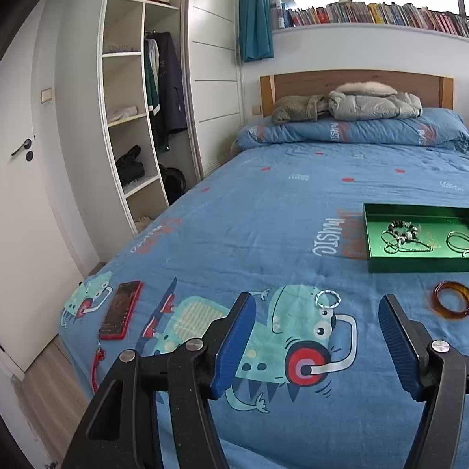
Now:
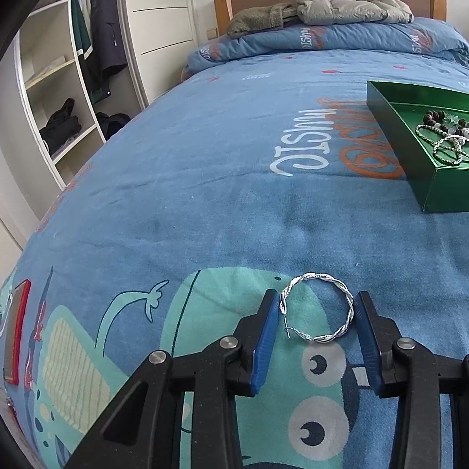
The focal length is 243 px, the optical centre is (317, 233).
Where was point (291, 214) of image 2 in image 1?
[319, 270]
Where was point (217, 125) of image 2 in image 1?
[281, 220]
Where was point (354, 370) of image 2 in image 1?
[335, 315]
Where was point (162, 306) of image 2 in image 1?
[269, 296]
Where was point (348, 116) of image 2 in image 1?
[350, 225]
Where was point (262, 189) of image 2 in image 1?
[309, 260]
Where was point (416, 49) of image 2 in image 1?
[422, 142]
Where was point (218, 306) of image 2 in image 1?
[293, 296]
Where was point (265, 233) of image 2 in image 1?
[310, 275]
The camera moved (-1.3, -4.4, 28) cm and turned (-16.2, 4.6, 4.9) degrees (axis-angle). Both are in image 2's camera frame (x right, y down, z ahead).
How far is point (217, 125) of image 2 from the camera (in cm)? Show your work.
Same point in image 1: (281, 220)
Lens distortion: too large to triangulate
Depth ~ 28.5 cm
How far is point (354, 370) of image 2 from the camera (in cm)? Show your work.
Same point in image 1: (335, 315)
Lens distortion: too large to triangulate
Depth ~ 9.8 cm
